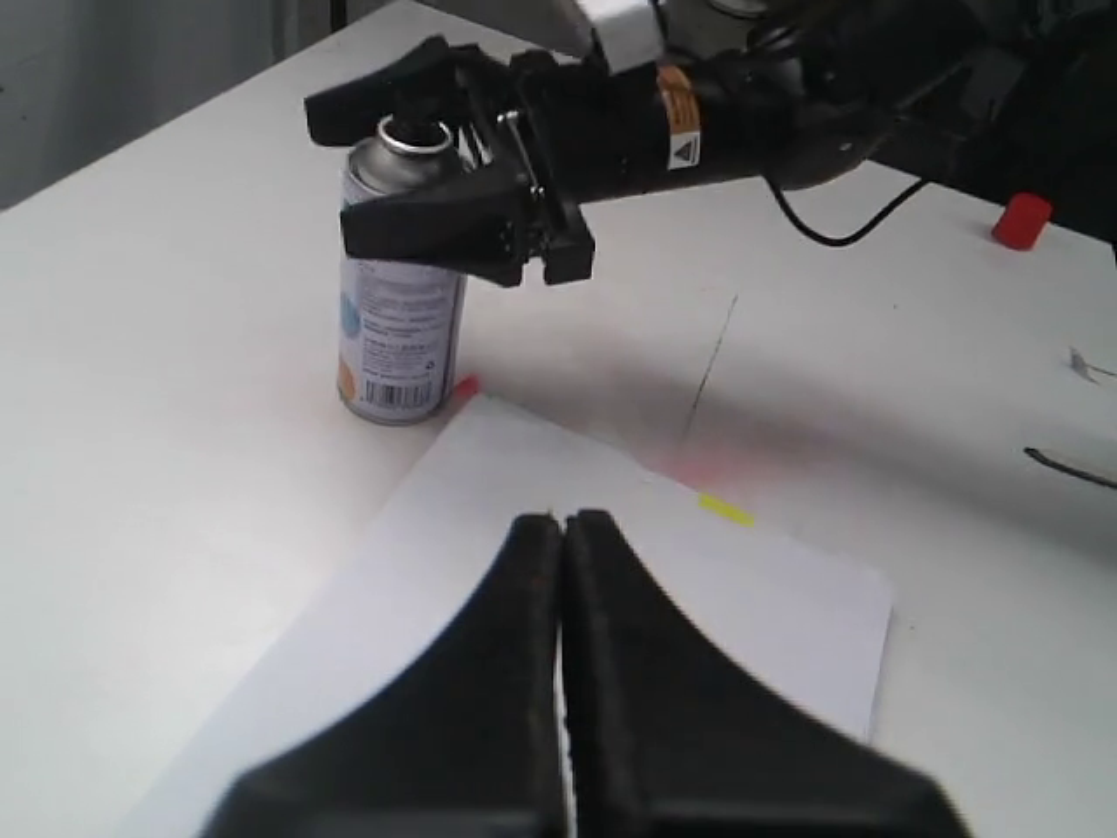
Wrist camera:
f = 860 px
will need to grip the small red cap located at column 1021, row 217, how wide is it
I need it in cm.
It measures about 3.5 cm.

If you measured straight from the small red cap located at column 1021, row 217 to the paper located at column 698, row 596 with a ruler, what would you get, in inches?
Close to 20.1 in.

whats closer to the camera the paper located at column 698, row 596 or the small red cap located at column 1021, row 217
Pretty sure it's the paper.

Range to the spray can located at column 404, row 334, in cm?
Roughly 39.7 cm from the viewpoint.

